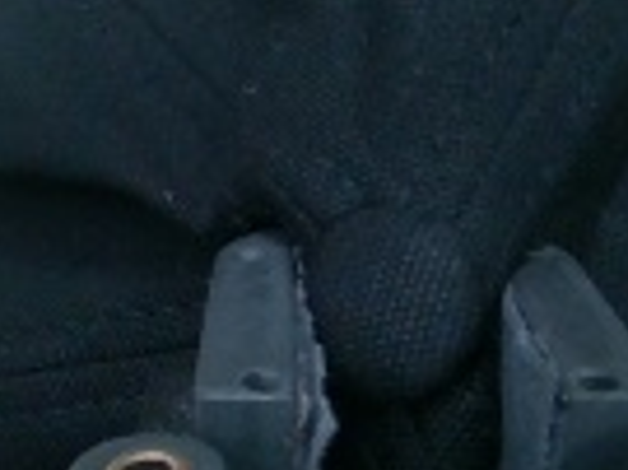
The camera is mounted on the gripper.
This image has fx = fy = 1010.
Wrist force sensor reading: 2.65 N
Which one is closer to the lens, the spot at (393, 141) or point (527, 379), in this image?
point (527, 379)
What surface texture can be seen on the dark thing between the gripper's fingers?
A fine woven or mesh-like texture
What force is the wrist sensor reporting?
The wrist sensor is reporting 2.65 N.
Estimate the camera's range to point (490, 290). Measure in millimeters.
99 mm
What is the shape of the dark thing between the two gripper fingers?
It looks rounded, like a ball or dome.
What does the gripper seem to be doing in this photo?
It seems to be lining up its open fingers to grasp a dark rounded thing.
